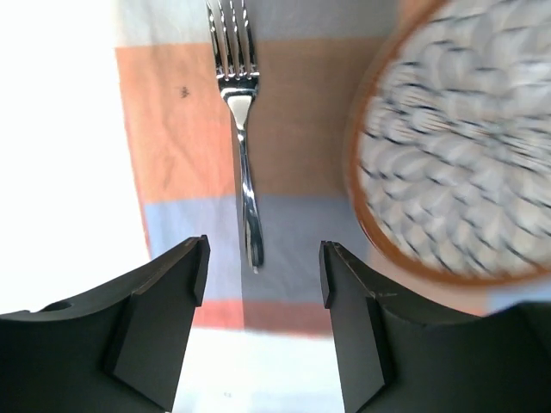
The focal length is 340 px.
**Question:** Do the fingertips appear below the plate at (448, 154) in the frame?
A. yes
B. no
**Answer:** A

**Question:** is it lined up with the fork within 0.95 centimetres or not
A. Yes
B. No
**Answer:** B

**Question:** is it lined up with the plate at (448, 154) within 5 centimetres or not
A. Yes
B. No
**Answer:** B

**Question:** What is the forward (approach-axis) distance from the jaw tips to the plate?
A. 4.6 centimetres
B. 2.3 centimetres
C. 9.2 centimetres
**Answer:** C

